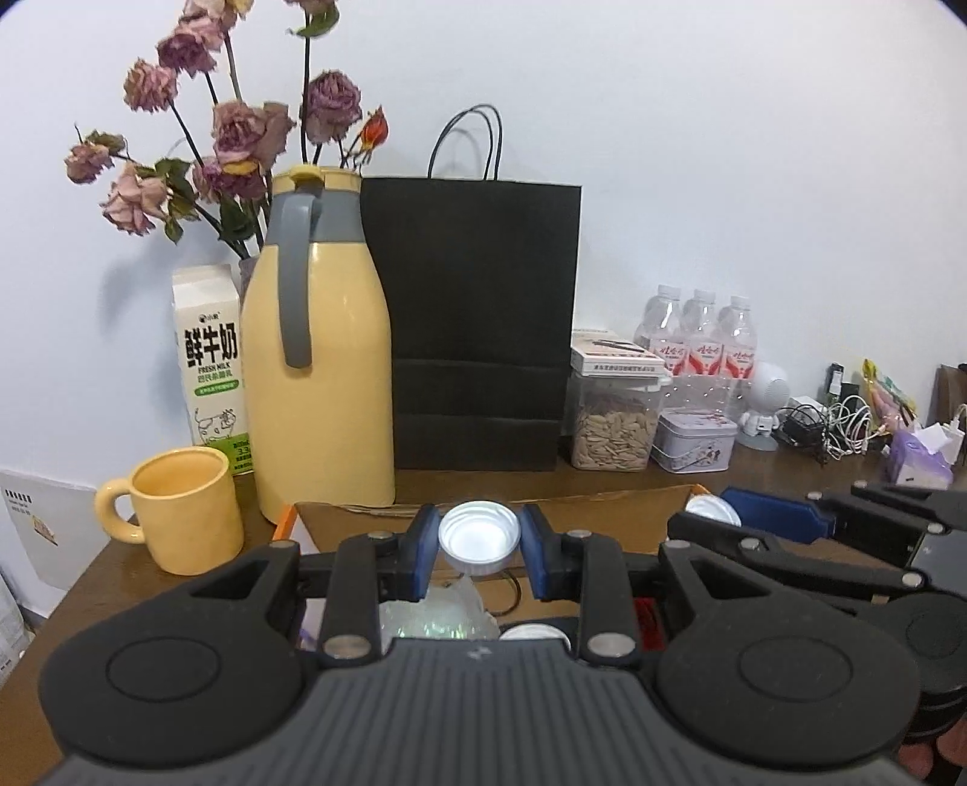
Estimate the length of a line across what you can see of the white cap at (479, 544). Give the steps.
Real span ≈ 2.3 cm
Edge pixels: (479, 500), (479, 576)
Span in pixels = 576 - 500 = 76 px
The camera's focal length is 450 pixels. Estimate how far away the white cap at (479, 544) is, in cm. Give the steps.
Distance from the camera = focal length × real span / span in pixels = 450 × 2.3 / 76 = 13.6 cm
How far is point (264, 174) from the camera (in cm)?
34.6
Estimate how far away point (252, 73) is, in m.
0.45
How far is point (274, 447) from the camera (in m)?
0.35
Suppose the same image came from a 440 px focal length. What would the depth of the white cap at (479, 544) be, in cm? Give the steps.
Distance from the camera = focal length × real span / span in pixels = 440 × 2.3 / 76 = 13.3 cm
